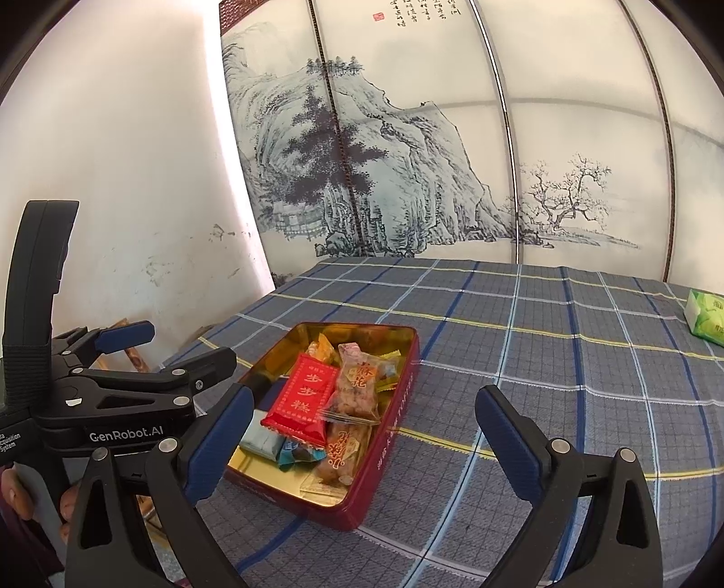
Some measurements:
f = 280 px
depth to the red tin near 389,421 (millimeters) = 223
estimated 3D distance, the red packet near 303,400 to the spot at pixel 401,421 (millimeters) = 101
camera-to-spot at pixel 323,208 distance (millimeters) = 914
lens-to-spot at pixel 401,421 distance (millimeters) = 266
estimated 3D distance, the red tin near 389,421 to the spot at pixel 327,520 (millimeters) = 100
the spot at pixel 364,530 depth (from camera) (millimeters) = 168
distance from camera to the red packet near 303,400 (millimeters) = 258
